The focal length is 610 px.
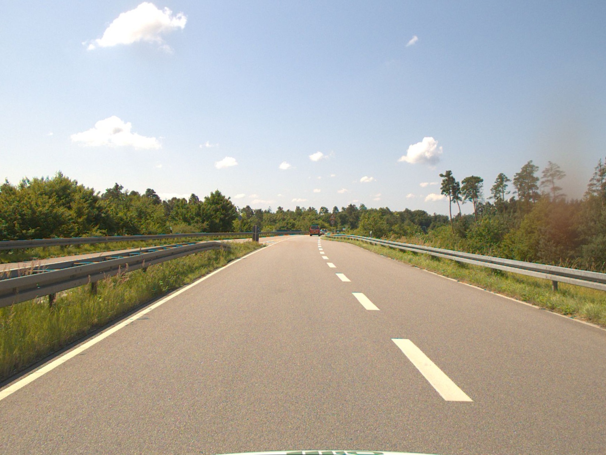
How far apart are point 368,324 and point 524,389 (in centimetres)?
406

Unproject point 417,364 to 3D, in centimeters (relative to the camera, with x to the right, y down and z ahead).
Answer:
(128, 146, 682)

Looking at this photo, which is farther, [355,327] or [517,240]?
[517,240]

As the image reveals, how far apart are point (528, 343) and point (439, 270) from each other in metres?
13.6

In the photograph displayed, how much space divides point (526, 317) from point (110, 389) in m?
7.72

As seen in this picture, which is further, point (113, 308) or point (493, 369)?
point (113, 308)

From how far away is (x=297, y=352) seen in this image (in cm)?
754

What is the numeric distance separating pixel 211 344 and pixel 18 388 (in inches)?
103

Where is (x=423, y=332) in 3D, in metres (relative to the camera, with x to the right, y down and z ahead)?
(1.77, 1.48, 9.02)

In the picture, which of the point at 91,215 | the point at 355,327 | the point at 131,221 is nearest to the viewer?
the point at 355,327

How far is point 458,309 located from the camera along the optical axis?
38.8 ft

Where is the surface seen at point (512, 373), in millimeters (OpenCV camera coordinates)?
(2284, 1517, 6673)

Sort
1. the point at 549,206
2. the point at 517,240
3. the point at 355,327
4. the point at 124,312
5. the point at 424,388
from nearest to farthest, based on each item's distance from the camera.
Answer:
the point at 424,388, the point at 355,327, the point at 124,312, the point at 549,206, the point at 517,240

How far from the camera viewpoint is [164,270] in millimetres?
14965

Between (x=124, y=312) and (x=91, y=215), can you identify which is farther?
(x=91, y=215)

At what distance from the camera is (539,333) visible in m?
9.24

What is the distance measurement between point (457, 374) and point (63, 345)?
4697mm

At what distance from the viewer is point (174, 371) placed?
21.3ft

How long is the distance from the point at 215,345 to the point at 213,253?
17307 mm

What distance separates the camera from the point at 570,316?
35.9 ft

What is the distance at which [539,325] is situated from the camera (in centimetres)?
986

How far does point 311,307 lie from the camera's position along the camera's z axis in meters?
11.6

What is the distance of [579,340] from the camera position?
8703 millimetres
